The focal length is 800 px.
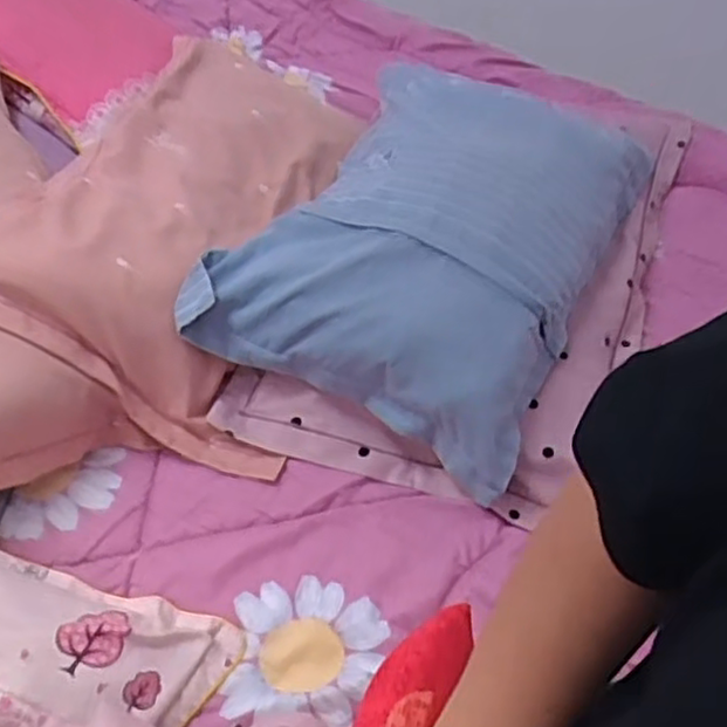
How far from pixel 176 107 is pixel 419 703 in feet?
2.871

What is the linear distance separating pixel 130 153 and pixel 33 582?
562mm

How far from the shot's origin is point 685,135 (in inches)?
46.98

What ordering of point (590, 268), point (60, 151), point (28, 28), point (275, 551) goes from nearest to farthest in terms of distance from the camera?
point (275, 551), point (590, 268), point (60, 151), point (28, 28)

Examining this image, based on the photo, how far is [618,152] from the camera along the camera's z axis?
110.4 centimetres

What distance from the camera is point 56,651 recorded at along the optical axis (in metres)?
0.760

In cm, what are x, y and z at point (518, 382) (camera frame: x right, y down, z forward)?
(17.4, 2.1, 90.2)

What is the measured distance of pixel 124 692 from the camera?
2.504 feet

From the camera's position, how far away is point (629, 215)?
43.37 inches

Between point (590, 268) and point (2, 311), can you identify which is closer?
point (2, 311)

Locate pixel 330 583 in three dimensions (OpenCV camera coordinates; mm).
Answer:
(-35, 236, 860)

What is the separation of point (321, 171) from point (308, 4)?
0.518 metres

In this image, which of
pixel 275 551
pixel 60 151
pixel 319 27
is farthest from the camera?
pixel 319 27

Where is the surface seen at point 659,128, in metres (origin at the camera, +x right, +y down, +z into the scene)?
(0.440, -0.349, 1.185)

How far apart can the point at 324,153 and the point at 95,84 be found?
0.499 m

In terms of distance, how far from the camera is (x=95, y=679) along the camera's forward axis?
0.758m

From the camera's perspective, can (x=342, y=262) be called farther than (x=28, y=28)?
No

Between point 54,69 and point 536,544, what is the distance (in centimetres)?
128.6

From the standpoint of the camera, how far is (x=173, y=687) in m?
0.782

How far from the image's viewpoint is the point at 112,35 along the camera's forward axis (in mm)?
1302

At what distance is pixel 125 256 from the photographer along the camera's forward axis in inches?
36.65

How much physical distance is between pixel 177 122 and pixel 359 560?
2.122ft

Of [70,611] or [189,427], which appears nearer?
[70,611]
